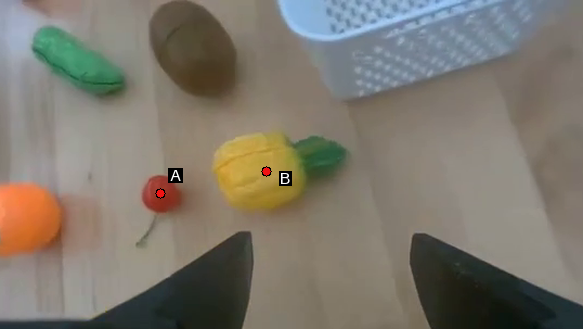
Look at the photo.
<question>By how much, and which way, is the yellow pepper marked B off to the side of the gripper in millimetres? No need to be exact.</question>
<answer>left: 32</answer>
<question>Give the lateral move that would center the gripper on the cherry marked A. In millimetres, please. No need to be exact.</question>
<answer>left: 109</answer>
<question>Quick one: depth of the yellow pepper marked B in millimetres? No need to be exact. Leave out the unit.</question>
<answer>203</answer>
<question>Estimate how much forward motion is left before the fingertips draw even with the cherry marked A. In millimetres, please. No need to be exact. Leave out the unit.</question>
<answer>129</answer>
